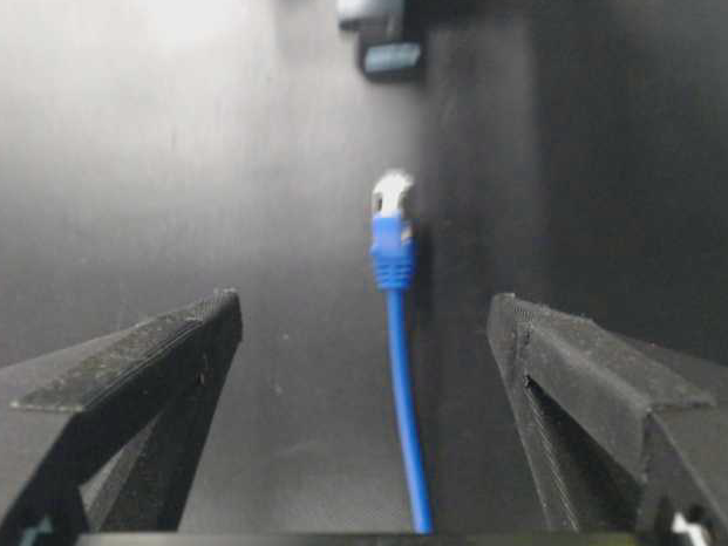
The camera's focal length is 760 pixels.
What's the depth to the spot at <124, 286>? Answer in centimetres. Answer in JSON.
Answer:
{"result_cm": 25.3}
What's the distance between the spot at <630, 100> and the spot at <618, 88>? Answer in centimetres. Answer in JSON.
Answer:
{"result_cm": 0.6}
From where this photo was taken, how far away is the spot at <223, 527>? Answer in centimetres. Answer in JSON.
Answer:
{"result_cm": 23.2}
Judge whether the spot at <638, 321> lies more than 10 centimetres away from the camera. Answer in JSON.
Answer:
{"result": true}
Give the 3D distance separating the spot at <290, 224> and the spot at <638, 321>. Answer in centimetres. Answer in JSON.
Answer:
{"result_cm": 11.5}
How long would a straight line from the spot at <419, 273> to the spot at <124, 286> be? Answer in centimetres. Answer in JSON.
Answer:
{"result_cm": 9.8}
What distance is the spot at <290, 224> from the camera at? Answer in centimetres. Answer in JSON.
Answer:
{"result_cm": 25.3}
